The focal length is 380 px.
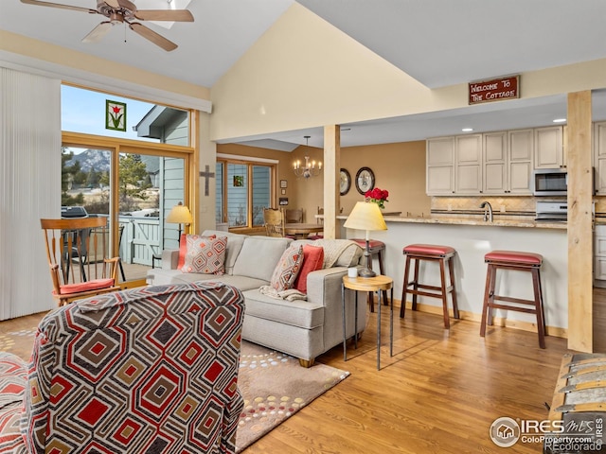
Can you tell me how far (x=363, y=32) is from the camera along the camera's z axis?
278cm

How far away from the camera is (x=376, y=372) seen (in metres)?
2.85

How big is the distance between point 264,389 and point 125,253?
365 cm

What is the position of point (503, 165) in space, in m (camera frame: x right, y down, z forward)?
(3.33, -1.03, 6.36)

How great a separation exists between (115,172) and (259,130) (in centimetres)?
204

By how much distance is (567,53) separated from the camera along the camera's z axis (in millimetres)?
3096

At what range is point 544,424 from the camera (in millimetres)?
2152

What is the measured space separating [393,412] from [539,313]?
1941 mm

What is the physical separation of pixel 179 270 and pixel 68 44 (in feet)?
9.68

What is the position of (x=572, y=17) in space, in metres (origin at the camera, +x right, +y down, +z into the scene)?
(1.76, -1.37, 2.49)

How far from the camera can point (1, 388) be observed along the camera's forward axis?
139 cm

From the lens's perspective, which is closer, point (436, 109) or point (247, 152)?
point (436, 109)

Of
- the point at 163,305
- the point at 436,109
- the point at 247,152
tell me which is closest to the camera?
the point at 163,305

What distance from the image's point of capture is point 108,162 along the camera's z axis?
504 cm

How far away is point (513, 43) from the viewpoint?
9.55 feet

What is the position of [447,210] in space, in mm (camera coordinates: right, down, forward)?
(2731, -313, 7219)

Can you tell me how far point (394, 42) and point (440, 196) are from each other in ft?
15.7

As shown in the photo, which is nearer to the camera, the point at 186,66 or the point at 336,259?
the point at 336,259

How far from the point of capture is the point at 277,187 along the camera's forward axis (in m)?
8.92

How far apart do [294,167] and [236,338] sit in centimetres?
682

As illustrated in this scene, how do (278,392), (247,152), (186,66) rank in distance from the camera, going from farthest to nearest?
(247,152) > (186,66) > (278,392)

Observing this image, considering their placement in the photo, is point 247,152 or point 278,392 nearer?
point 278,392

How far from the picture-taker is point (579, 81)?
3291mm
